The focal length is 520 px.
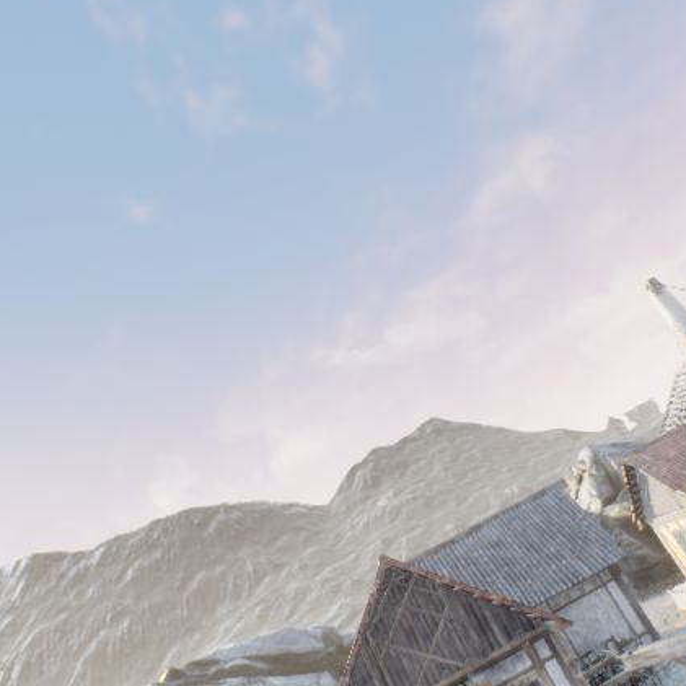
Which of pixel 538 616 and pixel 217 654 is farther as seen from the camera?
pixel 217 654

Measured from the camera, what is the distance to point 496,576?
1677 cm

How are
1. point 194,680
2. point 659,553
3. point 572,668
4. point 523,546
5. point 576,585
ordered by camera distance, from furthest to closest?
point 194,680, point 659,553, point 523,546, point 576,585, point 572,668

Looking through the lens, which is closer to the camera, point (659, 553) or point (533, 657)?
point (533, 657)

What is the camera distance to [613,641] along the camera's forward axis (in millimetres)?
14804

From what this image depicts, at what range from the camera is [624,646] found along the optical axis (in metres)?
15.3

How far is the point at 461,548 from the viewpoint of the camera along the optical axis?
18233 mm

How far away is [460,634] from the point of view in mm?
11134

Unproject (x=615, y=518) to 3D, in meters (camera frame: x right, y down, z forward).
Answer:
(14.19, 9.30, 25.66)

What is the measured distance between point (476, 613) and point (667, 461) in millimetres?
12692

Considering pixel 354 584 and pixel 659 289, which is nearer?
pixel 659 289

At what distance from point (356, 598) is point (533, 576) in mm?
57025

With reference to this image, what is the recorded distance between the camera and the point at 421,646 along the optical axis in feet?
36.4

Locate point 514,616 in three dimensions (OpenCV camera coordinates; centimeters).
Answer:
(397, 637, 1122)

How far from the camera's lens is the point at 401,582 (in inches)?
463

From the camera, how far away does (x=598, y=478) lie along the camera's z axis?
27.2 metres

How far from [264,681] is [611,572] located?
19.1 metres

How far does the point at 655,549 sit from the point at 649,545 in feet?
1.12

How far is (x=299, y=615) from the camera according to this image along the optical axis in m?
70.2

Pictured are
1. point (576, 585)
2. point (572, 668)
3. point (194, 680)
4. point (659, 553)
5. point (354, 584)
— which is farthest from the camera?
point (354, 584)

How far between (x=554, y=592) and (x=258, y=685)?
711 inches

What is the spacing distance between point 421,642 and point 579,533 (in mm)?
8747

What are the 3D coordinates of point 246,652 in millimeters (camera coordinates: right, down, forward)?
(-5541, 18202, 28693)
